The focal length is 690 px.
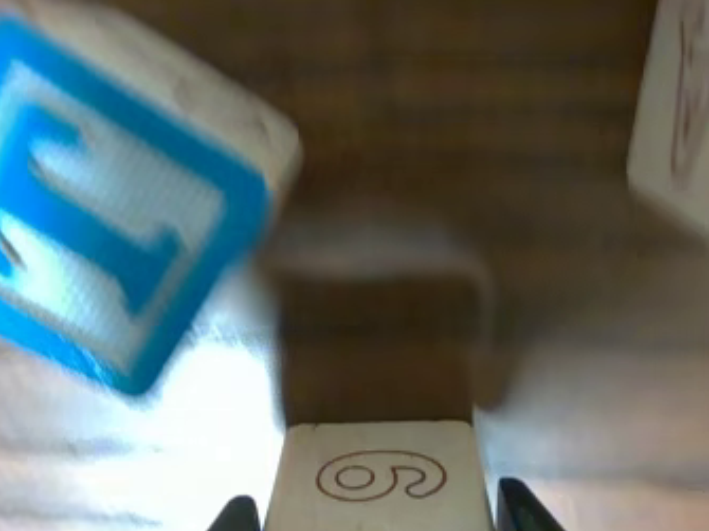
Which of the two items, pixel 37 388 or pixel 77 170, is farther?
pixel 37 388

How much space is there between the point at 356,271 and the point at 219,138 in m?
0.040

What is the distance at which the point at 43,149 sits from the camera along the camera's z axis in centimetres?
6.5

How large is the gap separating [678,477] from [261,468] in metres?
0.068

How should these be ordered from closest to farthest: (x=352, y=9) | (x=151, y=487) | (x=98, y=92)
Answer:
1. (x=98, y=92)
2. (x=352, y=9)
3. (x=151, y=487)

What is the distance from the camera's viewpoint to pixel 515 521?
79mm

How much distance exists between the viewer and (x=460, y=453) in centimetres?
9.7

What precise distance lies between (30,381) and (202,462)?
30 millimetres

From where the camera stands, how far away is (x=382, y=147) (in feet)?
0.309

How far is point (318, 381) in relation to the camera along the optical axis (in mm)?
106

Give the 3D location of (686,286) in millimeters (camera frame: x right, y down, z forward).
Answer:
(49, 3, 100)

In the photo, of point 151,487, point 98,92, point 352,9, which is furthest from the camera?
point 151,487

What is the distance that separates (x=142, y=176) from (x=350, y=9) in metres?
0.039

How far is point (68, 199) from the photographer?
6.6cm

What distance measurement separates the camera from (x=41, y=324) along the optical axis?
0.230ft

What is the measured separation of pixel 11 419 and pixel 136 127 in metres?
0.069

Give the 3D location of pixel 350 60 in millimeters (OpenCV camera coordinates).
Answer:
(-1, -27, 91)

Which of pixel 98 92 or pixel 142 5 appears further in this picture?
pixel 142 5

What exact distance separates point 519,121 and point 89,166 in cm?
5.5

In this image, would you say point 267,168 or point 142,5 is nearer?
point 267,168

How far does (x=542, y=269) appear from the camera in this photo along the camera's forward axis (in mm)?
99

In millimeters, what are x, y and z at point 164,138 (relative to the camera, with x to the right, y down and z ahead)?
(-18, -12, 64)

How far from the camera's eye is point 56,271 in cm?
6.8
